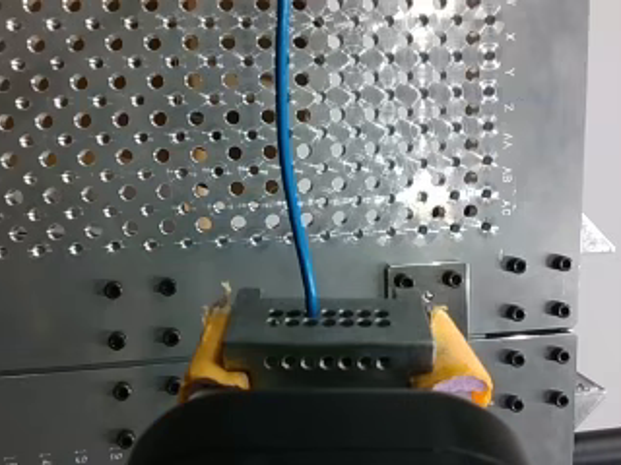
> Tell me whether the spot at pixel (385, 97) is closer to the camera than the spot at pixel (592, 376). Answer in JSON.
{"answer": true}
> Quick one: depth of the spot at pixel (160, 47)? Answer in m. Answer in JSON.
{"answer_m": 0.322}
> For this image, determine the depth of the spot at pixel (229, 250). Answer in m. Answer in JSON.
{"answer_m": 0.340}
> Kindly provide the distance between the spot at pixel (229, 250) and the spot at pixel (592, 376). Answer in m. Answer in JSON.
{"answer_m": 0.296}
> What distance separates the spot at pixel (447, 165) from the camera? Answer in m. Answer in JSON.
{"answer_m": 0.348}
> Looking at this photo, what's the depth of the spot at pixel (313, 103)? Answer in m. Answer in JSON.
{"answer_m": 0.335}
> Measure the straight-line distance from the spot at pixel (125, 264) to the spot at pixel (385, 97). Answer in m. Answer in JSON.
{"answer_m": 0.177}
